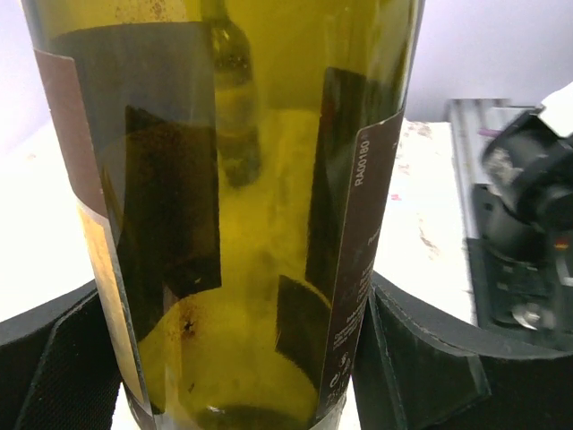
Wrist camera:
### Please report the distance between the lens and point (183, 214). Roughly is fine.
6 centimeters

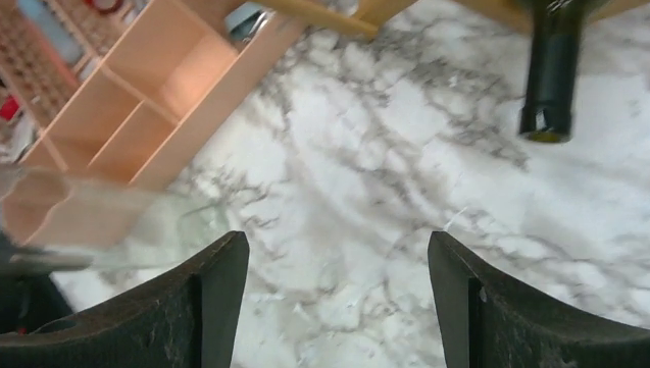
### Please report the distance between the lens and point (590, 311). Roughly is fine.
29 centimeters

